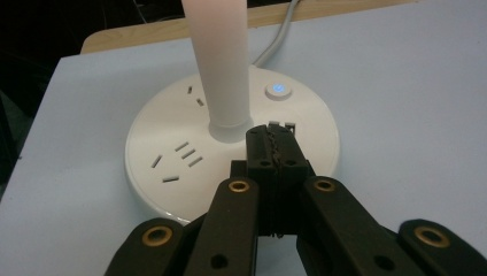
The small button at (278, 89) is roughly 1.5 centimeters across.
